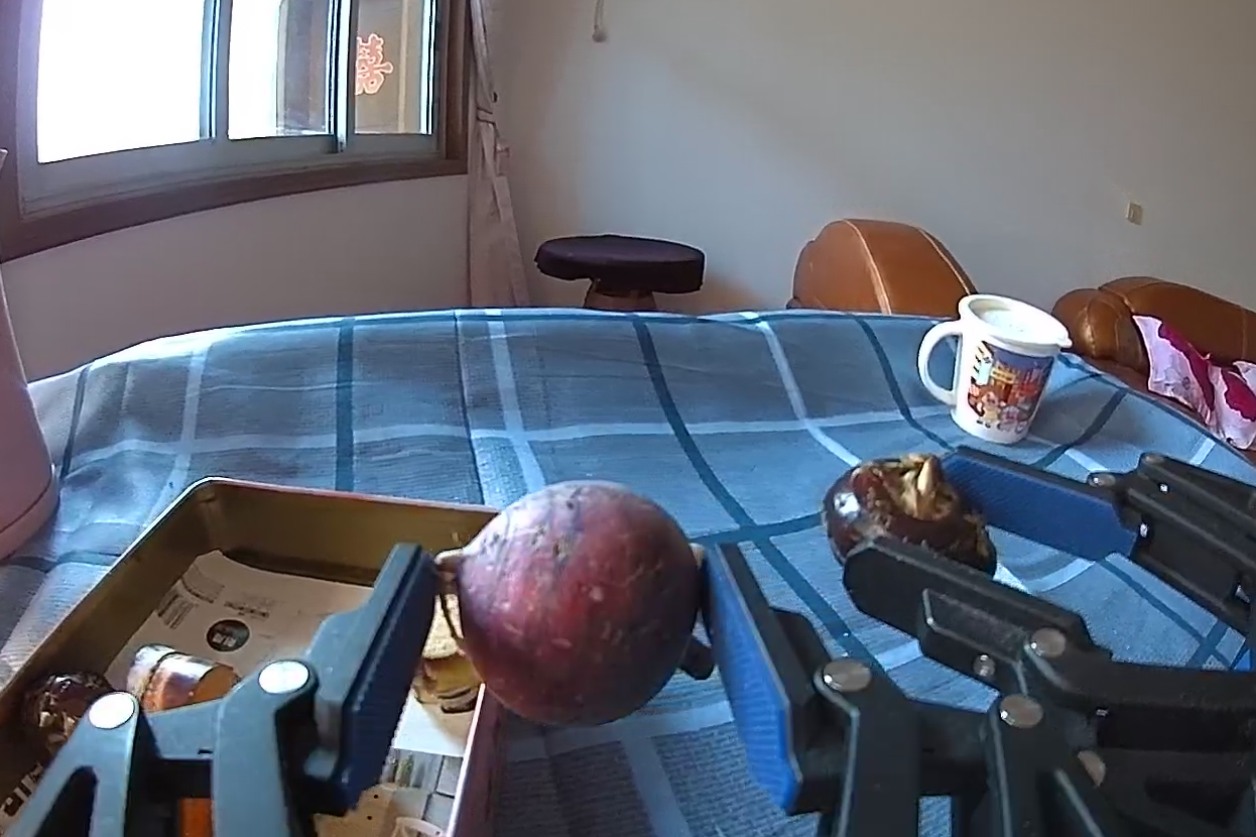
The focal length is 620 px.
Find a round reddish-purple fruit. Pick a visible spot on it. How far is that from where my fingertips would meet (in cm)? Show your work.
Where the fingertips would meet: at (564, 560), depth ≈ 13.1 cm
Round reddish-purple fruit: at (581, 585), depth ≈ 10.3 cm
Ahead = object depth - fingertip depth = 10.3 - 13.1 = -2.8 cm
Right of the fingertips ≈ 0.3 cm
Down from the fingertips ≈ -0.3 cm
Straight-line distance = sqrt(ahead^2 + right^2 + down^2) = sqrt((-2.8)^2 + 0.3^2 + (-0.3)^2) = 2.8 cm
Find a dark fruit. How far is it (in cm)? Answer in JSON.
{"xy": [905, 499], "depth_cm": 12.0}
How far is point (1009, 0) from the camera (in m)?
1.659
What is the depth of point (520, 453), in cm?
34.7
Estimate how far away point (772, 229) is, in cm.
235.7
